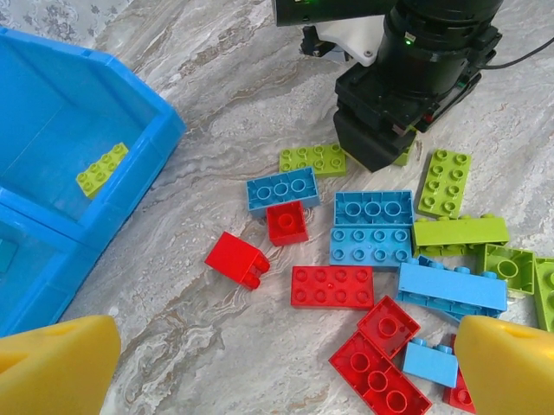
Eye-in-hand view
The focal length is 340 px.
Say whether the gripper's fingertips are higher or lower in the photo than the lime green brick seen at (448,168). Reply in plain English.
In the photo, the gripper's fingertips appear lower than the lime green brick seen at (448,168).
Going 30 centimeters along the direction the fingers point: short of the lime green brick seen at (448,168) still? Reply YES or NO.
NO
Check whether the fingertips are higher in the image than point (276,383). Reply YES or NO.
YES.
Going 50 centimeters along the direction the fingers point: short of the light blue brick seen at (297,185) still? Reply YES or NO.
NO
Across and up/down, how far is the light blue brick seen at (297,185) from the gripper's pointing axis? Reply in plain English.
To center the light blue brick seen at (297,185) on the tool axis, the gripper moves 1.1 centimeters to the right and 4.3 centimeters down.
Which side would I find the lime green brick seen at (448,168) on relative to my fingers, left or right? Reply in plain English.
Relative to the gripper, the lime green brick seen at (448,168) is on the right.
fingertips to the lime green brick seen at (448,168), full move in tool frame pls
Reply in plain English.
In gripper coordinates, the offset from the fingertips to the lime green brick seen at (448,168) is 14.3 centimeters to the right, 2.4 centimeters down and 21.5 centimeters forward.
